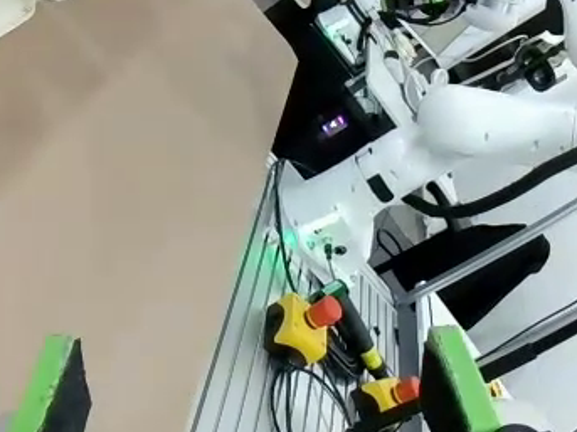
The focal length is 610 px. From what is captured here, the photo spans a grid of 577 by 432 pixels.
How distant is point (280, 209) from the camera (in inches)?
41.69

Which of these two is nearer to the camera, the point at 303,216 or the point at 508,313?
the point at 303,216

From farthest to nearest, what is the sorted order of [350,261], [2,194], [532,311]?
[532,311]
[350,261]
[2,194]

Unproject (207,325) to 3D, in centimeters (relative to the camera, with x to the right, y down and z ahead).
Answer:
(-6.8, 9.4, 51.2)

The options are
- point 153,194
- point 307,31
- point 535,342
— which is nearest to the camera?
point 153,194

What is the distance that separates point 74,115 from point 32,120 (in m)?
0.046

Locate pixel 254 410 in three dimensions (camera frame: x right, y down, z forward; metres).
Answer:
(-0.039, 0.243, 0.734)

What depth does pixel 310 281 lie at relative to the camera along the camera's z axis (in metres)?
1.021

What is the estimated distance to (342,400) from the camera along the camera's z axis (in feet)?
3.013

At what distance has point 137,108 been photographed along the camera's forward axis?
0.571 m

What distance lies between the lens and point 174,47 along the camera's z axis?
0.696m

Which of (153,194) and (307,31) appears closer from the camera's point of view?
(153,194)

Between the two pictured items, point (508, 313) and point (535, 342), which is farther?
point (508, 313)

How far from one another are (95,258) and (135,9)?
353 mm

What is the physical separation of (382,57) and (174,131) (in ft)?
6.385

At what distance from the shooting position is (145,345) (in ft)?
1.450

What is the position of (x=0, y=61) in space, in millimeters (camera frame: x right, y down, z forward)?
(-234, -125, 449)

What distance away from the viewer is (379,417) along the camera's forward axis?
800 millimetres

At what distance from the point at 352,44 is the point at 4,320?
2.009 m

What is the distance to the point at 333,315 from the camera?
2.668 feet

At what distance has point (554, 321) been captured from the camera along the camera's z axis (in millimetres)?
695

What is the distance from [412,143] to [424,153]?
0.025 m

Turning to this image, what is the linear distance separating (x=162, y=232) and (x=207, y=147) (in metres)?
0.159
